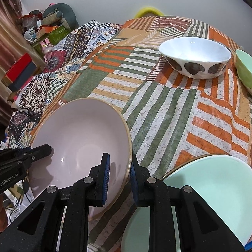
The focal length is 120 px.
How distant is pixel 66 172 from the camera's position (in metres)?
0.158

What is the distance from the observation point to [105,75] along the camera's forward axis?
24.0 centimetres

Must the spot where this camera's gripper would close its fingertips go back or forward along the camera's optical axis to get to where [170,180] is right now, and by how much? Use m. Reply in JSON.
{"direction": "back", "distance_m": 0.022}

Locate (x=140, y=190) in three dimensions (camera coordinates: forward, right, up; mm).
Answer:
(70, 10, -42)

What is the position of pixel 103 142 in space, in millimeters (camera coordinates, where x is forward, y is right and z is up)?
(157, -31, -22)

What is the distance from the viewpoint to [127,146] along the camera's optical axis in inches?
4.21

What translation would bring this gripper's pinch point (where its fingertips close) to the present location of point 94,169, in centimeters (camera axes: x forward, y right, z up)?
(-4.0, -1.6, 0.5)

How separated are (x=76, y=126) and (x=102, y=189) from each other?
124mm

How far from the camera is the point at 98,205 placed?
0.061 meters

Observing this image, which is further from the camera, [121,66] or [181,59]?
[121,66]

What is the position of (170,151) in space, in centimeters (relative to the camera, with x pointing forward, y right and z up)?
(13.4, 5.3, -3.0)

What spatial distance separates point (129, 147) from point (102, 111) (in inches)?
2.53

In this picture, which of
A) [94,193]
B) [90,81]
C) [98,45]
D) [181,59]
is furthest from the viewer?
[98,45]

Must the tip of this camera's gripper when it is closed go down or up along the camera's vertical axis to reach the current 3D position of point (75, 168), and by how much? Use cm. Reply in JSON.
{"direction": "down", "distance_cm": 2.5}

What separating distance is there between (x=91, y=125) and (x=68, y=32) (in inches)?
61.68

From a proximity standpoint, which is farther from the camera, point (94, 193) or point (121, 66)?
point (121, 66)

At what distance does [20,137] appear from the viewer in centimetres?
37.9

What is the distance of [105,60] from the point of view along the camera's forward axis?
0.264m

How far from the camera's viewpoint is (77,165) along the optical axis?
0.162 m

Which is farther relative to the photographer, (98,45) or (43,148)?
(98,45)

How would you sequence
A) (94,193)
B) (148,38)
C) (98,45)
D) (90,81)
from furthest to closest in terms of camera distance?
1. (98,45)
2. (148,38)
3. (90,81)
4. (94,193)

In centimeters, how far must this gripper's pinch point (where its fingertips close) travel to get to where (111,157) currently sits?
1.4

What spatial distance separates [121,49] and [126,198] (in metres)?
0.332

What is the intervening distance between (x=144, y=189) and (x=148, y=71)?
0.697 ft

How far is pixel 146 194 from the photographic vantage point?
67 millimetres

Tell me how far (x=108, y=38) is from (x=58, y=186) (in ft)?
2.357

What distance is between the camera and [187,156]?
12.6 cm
